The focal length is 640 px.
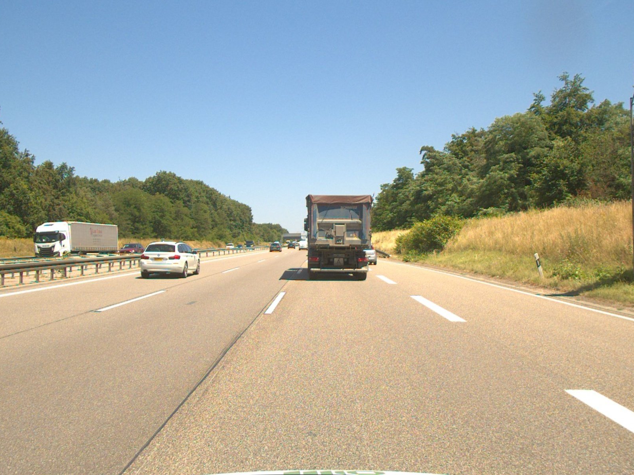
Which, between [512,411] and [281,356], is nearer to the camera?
[512,411]

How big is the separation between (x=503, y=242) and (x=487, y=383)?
29117 mm

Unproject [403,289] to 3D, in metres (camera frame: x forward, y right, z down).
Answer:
(21.33, 2.89, 1.65)

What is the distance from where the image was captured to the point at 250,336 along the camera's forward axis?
10.6 metres

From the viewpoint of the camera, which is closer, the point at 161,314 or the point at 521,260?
the point at 161,314

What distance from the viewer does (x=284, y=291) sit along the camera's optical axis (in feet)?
65.9

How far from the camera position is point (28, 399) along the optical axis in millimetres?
6251

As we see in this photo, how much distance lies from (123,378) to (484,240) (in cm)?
3432

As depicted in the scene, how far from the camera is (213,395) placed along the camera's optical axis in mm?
6458

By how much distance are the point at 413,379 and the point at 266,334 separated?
4.08 m

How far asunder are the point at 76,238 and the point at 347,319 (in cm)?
5858

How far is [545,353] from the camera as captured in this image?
9.16 m

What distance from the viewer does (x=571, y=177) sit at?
48.0 m

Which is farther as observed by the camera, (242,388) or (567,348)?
(567,348)

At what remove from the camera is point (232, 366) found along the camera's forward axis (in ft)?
26.1

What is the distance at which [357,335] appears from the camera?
35.2 feet

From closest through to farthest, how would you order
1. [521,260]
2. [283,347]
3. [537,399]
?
[537,399] < [283,347] < [521,260]

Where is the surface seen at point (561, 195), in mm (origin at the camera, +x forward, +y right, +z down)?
(48443, 18319, -2981)

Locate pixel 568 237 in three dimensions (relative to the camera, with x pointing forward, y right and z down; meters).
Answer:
(26.52, 10.29, 0.00)

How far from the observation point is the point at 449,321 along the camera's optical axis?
12.8m

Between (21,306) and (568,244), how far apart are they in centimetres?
2037

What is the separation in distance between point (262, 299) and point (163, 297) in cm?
283

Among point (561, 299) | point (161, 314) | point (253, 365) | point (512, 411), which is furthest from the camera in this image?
point (561, 299)
